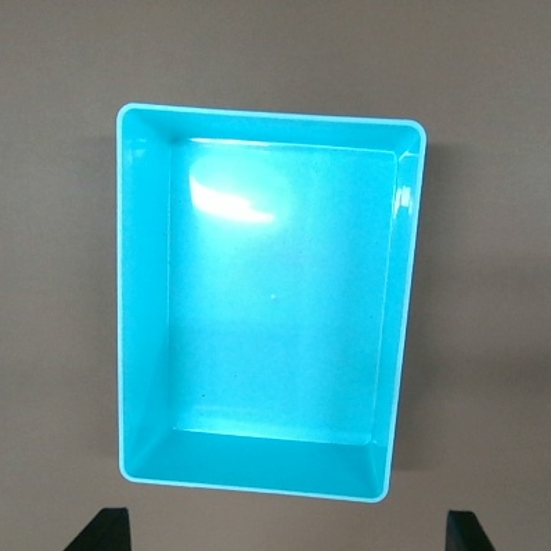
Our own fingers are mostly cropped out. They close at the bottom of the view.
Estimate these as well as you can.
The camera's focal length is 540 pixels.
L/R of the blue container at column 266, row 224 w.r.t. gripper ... left
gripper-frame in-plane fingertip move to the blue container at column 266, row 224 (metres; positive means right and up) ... [-0.044, 0.141]
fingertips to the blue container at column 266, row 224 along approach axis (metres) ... 0.375
